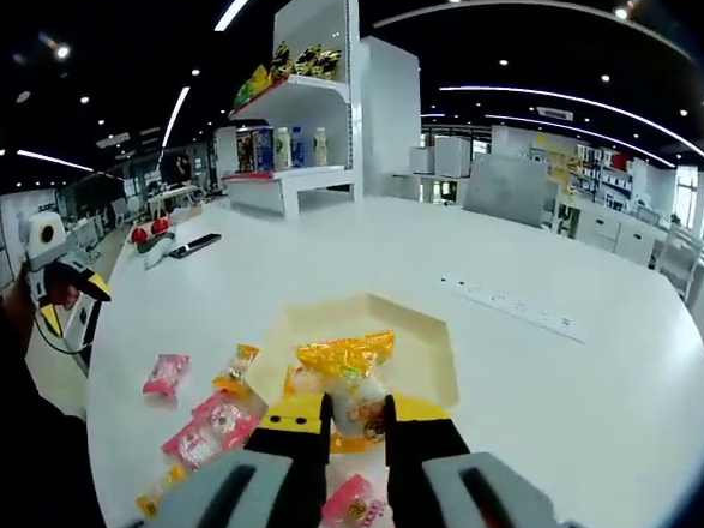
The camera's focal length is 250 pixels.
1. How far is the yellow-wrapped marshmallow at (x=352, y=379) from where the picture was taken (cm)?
10.1cm
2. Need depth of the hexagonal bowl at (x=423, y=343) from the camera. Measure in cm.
27.3cm
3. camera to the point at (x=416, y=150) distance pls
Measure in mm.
2405mm
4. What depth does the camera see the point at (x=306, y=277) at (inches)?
18.1in
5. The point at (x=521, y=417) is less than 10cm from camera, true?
No
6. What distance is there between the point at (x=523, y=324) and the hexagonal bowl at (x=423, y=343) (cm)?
16.4cm
